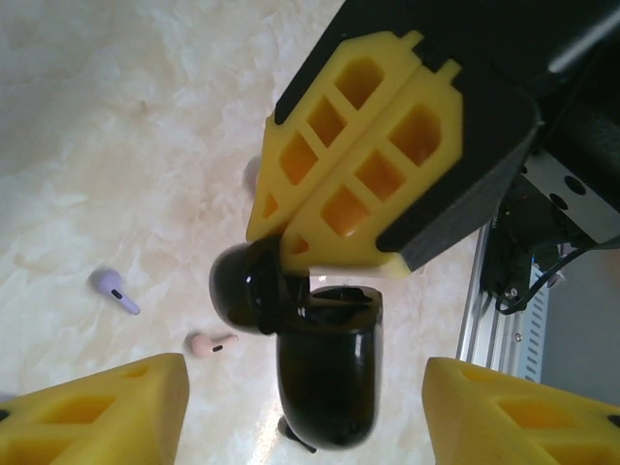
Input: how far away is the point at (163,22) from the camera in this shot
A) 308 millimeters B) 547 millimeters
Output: A
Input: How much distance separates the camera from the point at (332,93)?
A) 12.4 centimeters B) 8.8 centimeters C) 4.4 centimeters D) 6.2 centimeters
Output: B
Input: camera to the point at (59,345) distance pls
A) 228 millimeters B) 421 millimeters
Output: A
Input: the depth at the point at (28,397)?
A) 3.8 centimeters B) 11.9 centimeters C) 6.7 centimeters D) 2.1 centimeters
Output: C
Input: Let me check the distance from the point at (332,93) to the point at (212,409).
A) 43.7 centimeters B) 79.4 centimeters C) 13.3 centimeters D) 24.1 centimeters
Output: D
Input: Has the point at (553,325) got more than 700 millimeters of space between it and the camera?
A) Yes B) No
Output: B
